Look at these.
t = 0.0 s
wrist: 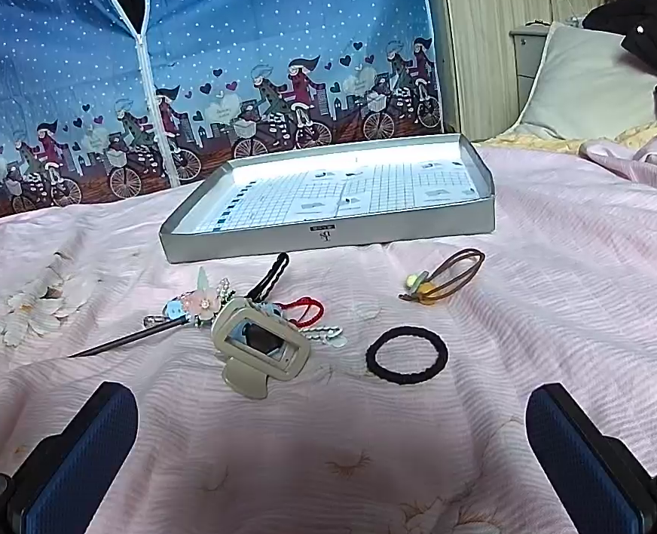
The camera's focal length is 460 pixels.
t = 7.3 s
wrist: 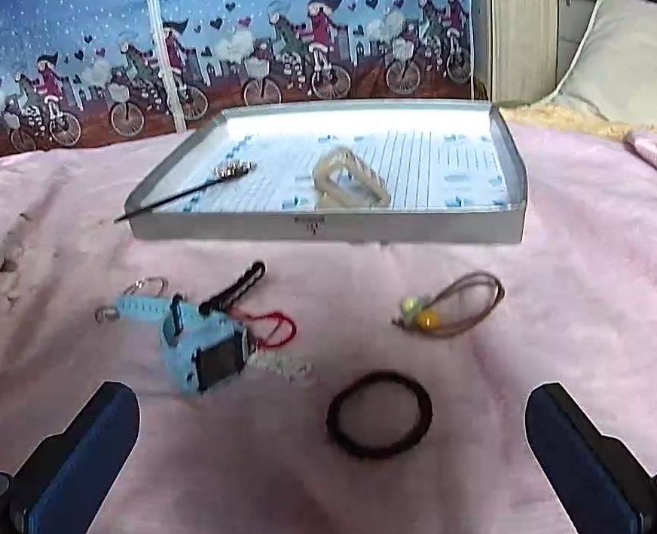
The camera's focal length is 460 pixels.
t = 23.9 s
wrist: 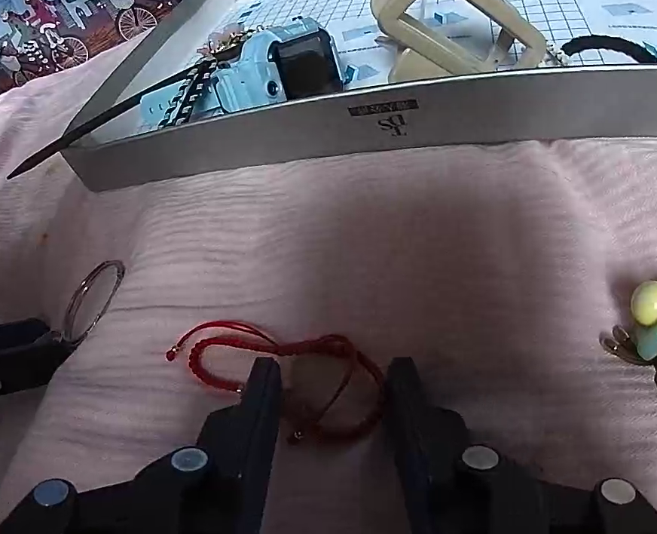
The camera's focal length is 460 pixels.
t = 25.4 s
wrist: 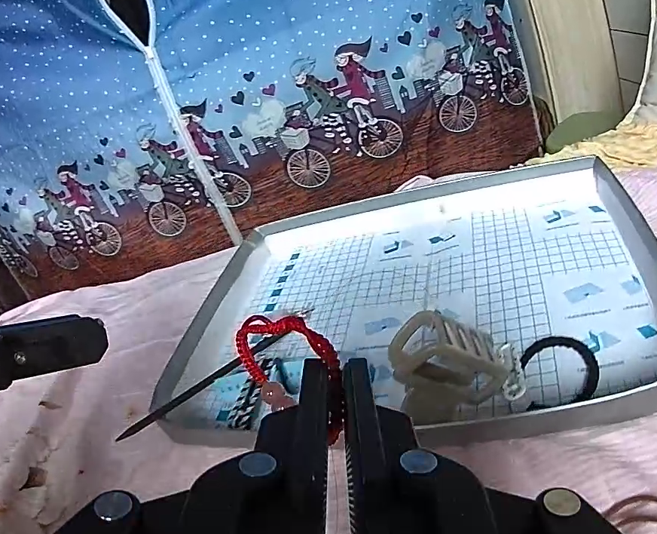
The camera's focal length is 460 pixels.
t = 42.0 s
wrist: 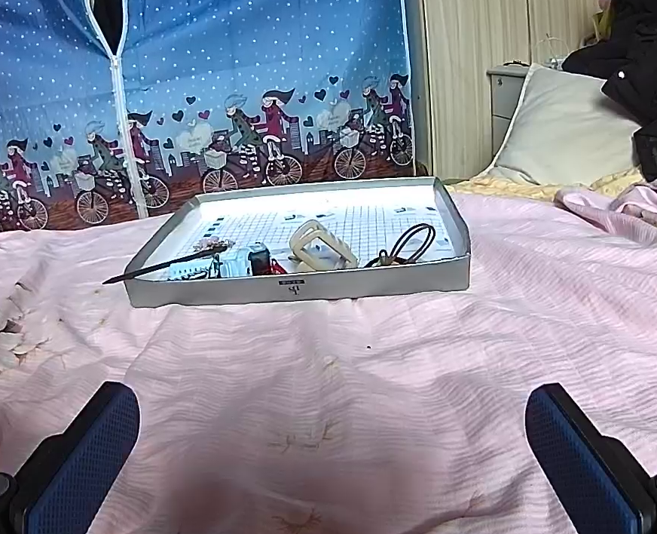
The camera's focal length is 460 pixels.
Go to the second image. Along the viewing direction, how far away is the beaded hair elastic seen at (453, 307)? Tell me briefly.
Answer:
I'd say 29.1 centimetres.
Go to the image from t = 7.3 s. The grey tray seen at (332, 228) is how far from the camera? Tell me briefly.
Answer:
That's 35.7 centimetres.
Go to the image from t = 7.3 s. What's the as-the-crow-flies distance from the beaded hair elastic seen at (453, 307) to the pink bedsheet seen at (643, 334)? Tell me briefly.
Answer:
roughly 12.4 centimetres
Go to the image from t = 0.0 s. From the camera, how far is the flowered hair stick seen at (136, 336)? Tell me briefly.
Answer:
Around 37.3 centimetres.
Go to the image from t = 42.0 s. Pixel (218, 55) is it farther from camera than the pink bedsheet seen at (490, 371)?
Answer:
Yep
